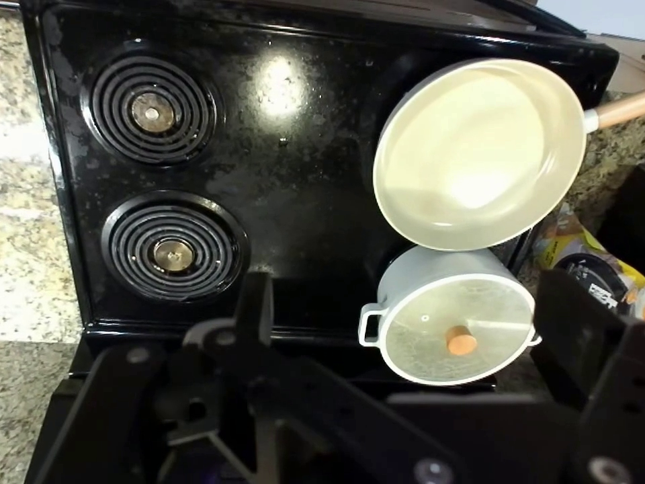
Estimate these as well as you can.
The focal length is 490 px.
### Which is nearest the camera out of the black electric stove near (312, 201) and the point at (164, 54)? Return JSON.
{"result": "point at (164, 54)"}

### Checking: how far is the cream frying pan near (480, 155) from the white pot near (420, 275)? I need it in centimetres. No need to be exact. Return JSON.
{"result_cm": 20}

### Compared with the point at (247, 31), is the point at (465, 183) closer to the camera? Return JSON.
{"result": false}

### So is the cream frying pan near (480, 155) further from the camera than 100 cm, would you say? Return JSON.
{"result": false}

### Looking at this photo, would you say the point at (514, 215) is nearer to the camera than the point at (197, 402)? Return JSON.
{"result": false}

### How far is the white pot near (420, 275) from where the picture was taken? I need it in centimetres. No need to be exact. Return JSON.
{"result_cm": 76}

